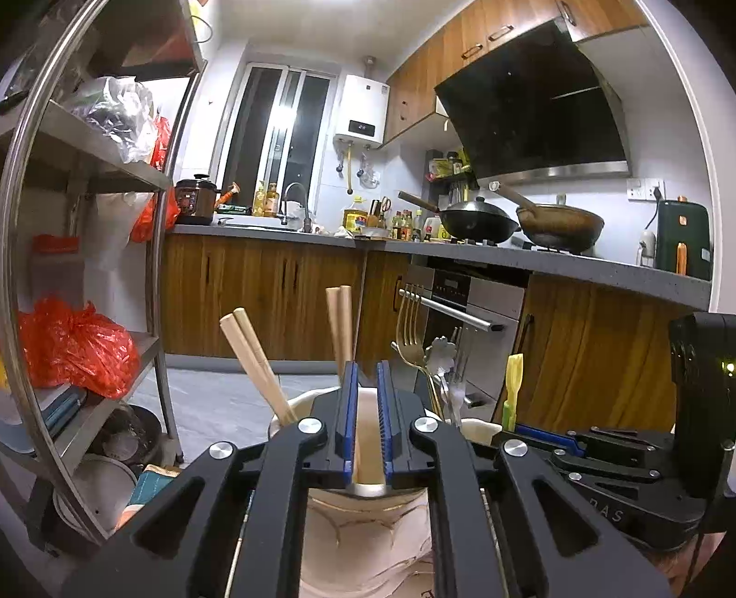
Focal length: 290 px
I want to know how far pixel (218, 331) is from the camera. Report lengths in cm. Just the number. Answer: 136.2
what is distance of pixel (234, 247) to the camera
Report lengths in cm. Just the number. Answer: 131.0
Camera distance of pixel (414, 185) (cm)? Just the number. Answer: 190.1
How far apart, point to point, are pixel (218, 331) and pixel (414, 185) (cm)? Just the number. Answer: 158.2
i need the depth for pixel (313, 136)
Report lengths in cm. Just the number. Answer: 196.3
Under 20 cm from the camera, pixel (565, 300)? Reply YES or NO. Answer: NO
